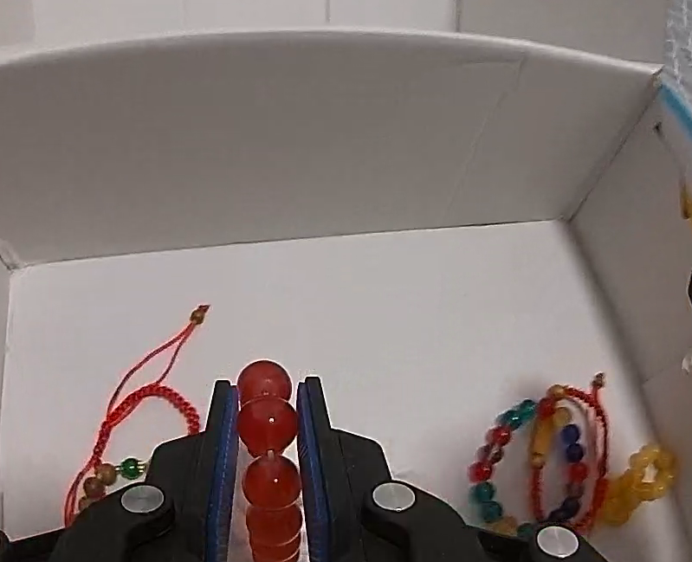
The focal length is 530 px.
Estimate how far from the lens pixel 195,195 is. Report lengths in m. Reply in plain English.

0.224 m.

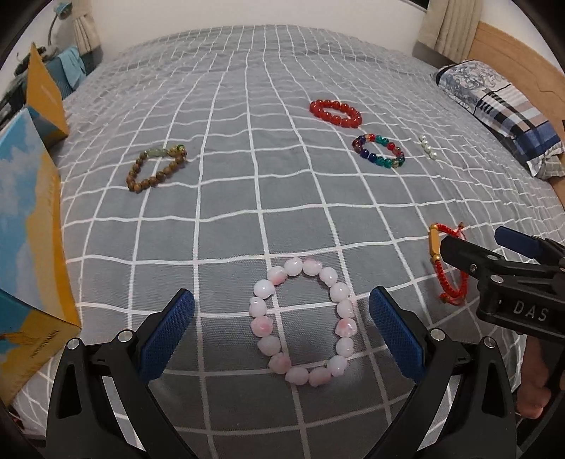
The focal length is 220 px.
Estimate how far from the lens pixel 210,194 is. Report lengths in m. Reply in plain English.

0.167 m.

